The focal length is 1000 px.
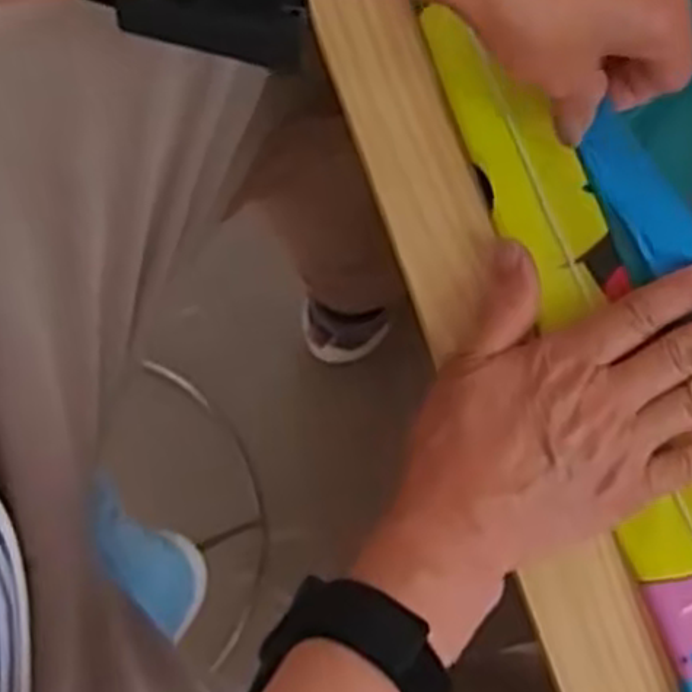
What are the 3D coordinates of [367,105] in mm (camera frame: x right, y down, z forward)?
(10, -111, 454)

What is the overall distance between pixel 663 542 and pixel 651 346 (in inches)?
3.35

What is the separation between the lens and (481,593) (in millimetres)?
402

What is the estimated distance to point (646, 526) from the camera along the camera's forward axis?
0.44 meters

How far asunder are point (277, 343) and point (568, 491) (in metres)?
0.59

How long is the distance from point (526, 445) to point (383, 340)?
552 mm

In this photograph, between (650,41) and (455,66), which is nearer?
(650,41)

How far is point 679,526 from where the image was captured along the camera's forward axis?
1.438ft

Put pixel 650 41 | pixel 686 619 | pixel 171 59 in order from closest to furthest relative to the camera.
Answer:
pixel 650 41, pixel 686 619, pixel 171 59

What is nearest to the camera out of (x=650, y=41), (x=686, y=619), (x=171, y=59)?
(x=650, y=41)

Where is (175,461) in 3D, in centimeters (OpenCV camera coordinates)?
(-17.2, 11.4, 106.7)

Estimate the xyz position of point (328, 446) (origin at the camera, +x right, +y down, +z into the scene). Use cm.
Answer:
(-1.4, 9.2, 96.3)

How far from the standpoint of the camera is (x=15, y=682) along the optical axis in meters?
0.40

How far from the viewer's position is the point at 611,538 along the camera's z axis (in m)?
0.44

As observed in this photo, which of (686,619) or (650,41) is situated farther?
(686,619)

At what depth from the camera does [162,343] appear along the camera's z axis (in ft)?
3.27

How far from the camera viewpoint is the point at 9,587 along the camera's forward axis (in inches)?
16.07

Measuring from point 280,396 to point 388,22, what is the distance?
0.57 m

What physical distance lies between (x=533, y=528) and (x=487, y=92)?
0.20 m

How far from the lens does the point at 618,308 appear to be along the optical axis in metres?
0.43

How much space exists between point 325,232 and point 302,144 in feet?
0.74

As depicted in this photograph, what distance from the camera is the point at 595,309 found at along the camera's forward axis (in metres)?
0.45
